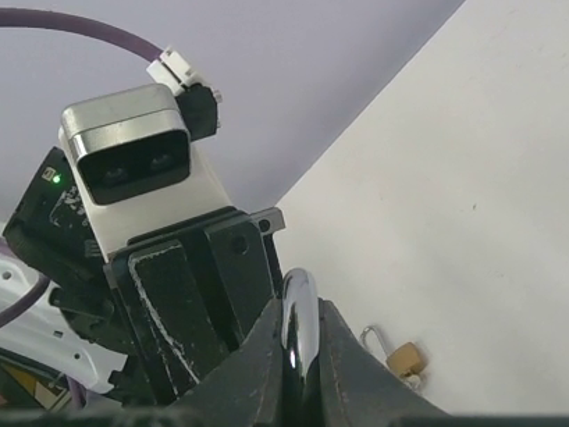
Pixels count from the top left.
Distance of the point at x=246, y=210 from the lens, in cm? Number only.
87.7
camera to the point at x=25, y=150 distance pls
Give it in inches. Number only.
28.8
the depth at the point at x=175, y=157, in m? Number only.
0.213
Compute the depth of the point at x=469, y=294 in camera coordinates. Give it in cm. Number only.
47.0
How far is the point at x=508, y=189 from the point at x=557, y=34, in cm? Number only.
20.3
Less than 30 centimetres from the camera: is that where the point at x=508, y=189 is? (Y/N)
N
